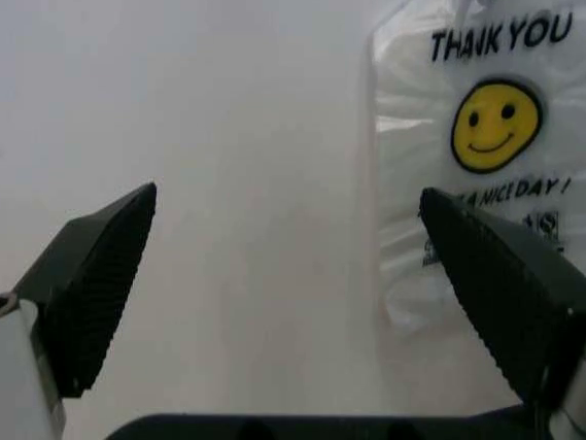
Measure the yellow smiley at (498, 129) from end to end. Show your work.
Physical size ≈ 10.3 cm
Endpoints: (465, 96), (520, 152)
Size in the image = √((520 − 465)² + (152 − 96)²) = 78 px
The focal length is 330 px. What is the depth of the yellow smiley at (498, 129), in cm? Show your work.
Depth = focal length × physical size / size in the image = 330 × 10.3 / 78 = 43.6 cm
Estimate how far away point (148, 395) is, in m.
0.481
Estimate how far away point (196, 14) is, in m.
0.389
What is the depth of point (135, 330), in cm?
45.9
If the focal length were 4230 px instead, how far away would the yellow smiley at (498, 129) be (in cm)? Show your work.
Depth = focal length × physical size / size in the image = 4230 × 10.3 / 78 = 558.6 cm
